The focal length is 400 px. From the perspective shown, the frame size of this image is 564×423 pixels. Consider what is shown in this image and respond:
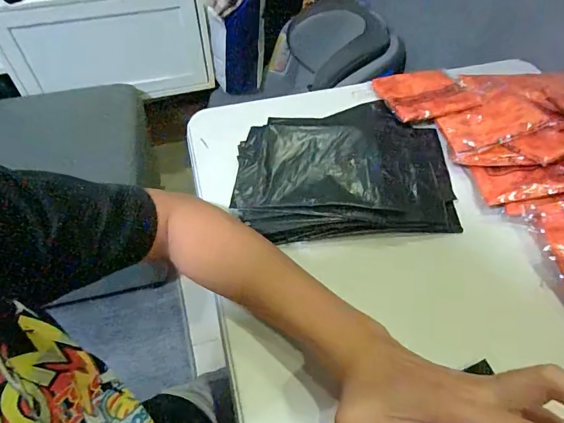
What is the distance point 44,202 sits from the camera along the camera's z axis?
34.8 cm

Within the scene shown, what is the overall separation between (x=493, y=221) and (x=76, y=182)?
1.510 ft

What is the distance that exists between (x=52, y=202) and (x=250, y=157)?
235 millimetres

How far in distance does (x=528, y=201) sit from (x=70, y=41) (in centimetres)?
121.5

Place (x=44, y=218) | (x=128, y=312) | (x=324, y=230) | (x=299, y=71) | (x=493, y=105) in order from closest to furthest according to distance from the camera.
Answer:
1. (x=44, y=218)
2. (x=324, y=230)
3. (x=493, y=105)
4. (x=128, y=312)
5. (x=299, y=71)

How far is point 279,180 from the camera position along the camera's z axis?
1.602 feet

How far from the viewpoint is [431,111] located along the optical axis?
571mm

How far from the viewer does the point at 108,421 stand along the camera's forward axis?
32.9 cm

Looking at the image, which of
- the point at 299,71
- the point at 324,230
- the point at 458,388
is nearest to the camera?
the point at 458,388

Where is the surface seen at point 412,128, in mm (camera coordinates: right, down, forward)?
(187, -120, 567)

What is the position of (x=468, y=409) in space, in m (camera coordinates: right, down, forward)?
(0.107, 0.113, 0.225)

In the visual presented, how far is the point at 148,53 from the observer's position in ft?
4.003

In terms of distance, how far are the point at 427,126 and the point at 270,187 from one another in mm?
260

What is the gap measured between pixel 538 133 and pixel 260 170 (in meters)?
0.353

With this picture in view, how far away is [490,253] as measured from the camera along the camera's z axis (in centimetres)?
46.5

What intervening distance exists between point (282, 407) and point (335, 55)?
3.712 feet

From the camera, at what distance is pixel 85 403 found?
31.8 centimetres

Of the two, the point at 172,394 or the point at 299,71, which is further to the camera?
the point at 299,71

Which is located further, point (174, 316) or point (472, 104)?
point (174, 316)

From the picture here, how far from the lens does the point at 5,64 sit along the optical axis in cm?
110.3

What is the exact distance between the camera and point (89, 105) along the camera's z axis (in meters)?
1.294

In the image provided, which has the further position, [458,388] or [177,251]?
[177,251]

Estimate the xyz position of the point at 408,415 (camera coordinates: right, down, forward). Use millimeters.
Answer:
(77, 123, 239)
